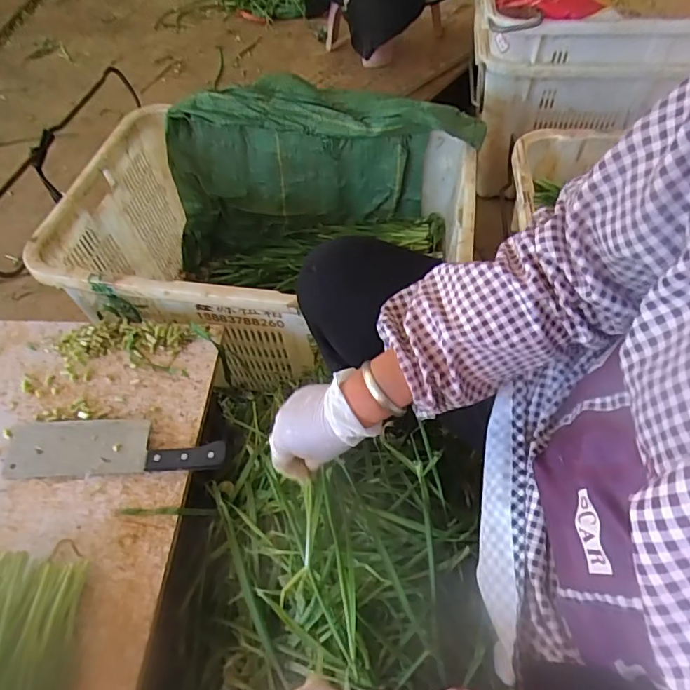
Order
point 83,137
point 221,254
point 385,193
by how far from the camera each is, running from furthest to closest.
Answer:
point 83,137
point 221,254
point 385,193

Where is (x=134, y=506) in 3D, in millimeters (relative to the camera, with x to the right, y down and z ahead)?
(-237, 182, 560)

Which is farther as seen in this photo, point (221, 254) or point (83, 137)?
point (83, 137)

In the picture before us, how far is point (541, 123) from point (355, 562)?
3.421 feet

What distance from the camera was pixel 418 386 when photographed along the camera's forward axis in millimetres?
422

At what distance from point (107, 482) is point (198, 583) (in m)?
0.16

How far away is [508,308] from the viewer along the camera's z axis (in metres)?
0.40

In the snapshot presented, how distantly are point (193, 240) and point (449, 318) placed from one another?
85.6cm

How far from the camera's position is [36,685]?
44.4cm

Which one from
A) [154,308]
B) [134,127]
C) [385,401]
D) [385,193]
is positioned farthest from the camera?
[385,193]

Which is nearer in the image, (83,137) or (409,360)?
(409,360)

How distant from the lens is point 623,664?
0.32 metres

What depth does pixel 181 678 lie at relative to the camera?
1.895 ft

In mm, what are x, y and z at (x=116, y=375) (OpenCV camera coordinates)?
(-303, 40, 659)

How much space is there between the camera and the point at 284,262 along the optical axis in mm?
1050

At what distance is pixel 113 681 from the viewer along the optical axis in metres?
0.46

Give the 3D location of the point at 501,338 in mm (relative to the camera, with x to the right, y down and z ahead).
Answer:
(127, -5, 401)

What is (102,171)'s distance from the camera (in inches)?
33.45

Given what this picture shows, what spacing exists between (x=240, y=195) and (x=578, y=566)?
88.1 centimetres

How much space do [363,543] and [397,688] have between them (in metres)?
0.14

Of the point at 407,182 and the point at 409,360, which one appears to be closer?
the point at 409,360

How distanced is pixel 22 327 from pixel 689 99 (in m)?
0.78

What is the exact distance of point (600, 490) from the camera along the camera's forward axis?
0.33 meters
